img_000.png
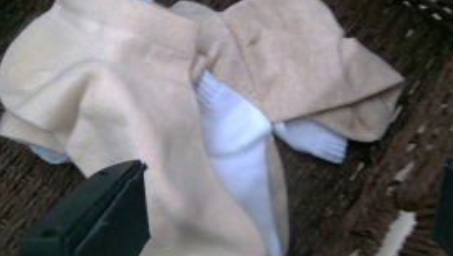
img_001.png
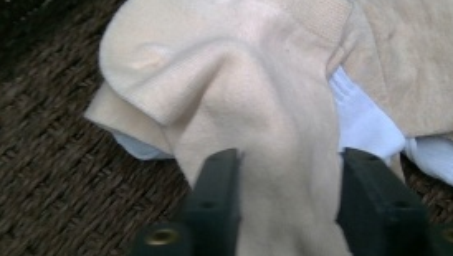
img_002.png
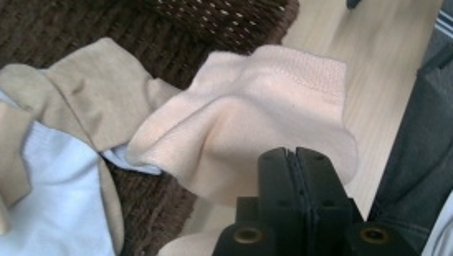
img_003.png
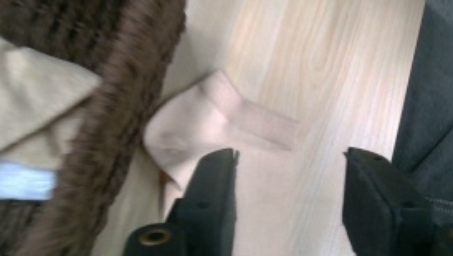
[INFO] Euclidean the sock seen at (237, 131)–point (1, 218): 0.14 meters
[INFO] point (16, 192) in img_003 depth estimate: 0.19 meters
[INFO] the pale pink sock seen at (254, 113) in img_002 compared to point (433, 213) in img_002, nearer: the pale pink sock seen at (254, 113) in img_002
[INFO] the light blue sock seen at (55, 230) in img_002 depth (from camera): 0.27 meters
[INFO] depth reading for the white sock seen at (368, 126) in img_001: 0.16 meters
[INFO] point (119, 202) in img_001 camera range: 0.17 meters
